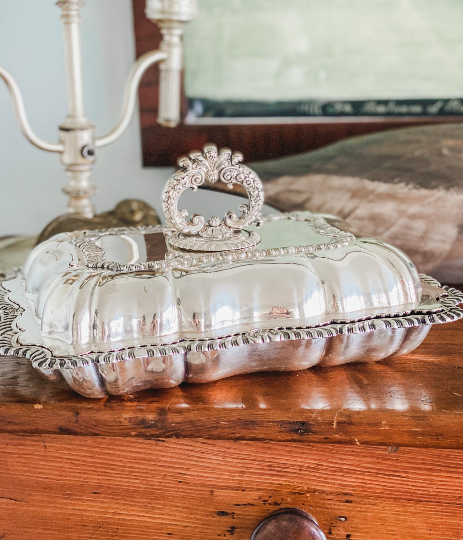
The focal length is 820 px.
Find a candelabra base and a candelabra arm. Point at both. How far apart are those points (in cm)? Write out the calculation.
Candelabra base: pixel (103, 219), depth ~ 71.3 cm
Candelabra arm: pixel (130, 95), depth ~ 72.2 cm
Difference across the image ~ 11.3 cm
Depth difference = 72.2 - 71.3 = 0.9 cm
Distance = sqrt(difference across the image**2 + depth difference**2) = sqrt(11.3**2 + 0.9**2) = 11.3 cm
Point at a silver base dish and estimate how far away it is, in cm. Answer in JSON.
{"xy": [236, 362], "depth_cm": 49.6}
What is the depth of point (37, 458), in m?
0.491
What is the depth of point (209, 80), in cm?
81.1
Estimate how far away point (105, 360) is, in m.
0.454
